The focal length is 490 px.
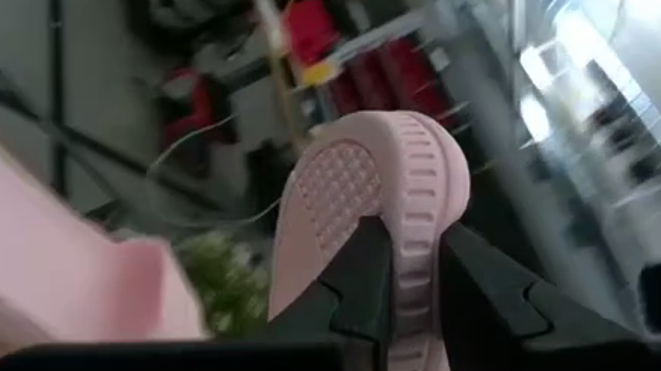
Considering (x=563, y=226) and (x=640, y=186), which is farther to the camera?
(x=563, y=226)

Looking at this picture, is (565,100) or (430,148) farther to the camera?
(565,100)

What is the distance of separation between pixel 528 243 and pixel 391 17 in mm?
2517

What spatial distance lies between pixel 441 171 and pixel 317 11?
2772 mm

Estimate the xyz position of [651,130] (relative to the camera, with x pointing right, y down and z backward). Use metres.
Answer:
(2.248, -0.383, -3.231)

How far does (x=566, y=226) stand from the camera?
4162mm

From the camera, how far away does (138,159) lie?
236.0 cm

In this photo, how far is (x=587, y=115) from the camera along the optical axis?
12.491 ft

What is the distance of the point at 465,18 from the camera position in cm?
474.0

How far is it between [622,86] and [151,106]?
3.169 meters

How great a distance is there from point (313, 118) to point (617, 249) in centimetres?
319.7

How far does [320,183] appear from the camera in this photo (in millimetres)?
120

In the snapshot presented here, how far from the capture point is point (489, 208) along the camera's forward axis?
433.1cm

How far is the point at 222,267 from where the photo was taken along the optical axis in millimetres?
458

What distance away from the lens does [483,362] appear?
71 millimetres

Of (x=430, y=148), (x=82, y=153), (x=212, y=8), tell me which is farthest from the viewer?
(x=212, y=8)

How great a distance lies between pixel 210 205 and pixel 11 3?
4.319ft

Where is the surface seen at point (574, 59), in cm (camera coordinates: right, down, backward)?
(196.8, -101.6, -374.9)

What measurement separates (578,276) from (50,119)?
3.926 metres

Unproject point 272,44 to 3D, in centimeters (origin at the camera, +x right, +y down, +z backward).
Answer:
(-27.1, -66.6, -229.8)

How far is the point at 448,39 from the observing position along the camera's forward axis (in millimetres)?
4770

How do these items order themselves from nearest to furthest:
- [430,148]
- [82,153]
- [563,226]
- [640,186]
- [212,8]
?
[430,148] < [82,153] < [212,8] < [640,186] < [563,226]

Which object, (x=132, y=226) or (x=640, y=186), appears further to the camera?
(x=640, y=186)
